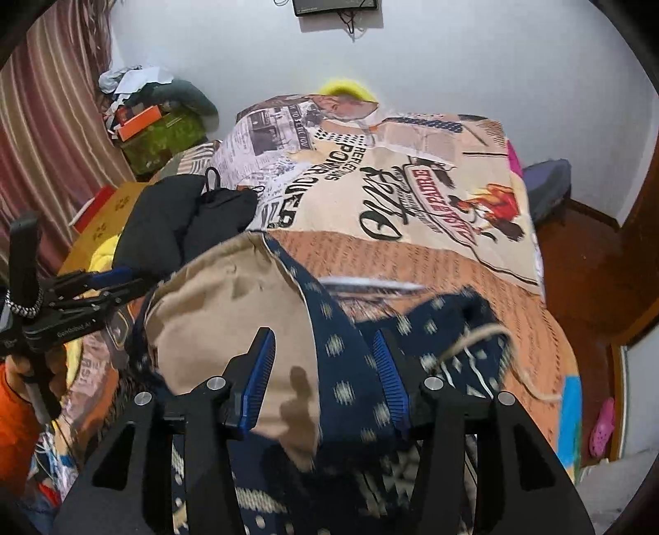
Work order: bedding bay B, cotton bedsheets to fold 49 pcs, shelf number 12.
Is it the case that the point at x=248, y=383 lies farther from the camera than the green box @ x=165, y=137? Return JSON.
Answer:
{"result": false}
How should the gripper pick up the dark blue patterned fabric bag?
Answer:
Pinch a fold of the fabric firmly and lift it slowly so it doesn't slip or snag.
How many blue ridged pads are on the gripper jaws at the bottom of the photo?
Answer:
Two
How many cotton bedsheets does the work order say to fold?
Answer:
The work order says to fold 49 cotton bedsheets.
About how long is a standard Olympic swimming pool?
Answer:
A standard Olympic swimming pool is 50 metres long.
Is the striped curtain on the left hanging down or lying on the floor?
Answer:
Hanging down
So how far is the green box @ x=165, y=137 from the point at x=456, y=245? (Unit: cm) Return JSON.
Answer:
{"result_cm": 165.2}
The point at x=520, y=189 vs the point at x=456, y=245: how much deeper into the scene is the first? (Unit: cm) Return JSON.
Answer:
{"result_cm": 17.9}
